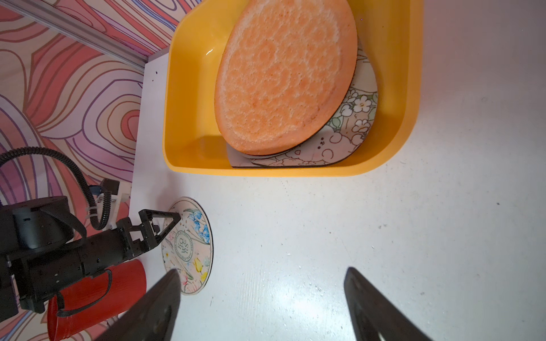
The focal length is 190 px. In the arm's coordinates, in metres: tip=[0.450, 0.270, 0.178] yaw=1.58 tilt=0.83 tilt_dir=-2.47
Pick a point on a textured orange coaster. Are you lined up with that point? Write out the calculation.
Textured orange coaster: pixel (283, 76)
Spot straight below the gripper: (343, 235)
Error right in the picture ≈ -0.054 m
Error up in the picture ≈ 0.187 m
Picture right, in the arm's axes = (cos(yaw), sin(yaw)) = (cos(1.58), sin(1.58)) = (-0.009, 1.000)
Picture up, in the arm's axes = (-sin(yaw), cos(yaw)) = (-1.000, -0.009)
Move = error right · picture right + error up · picture up = -0.054 · (-0.009, 1.000) + 0.187 · (-1.000, -0.009) = (-0.187, -0.056) m
New position = tip + move = (0.450, 0.270) + (-0.187, -0.056) = (0.263, 0.214) m
Length of the move = √((-0.187)² + (-0.056)²) = 0.195 m
Lined up (within 0.02 m)? 0.195 ≥ 0.02, so no
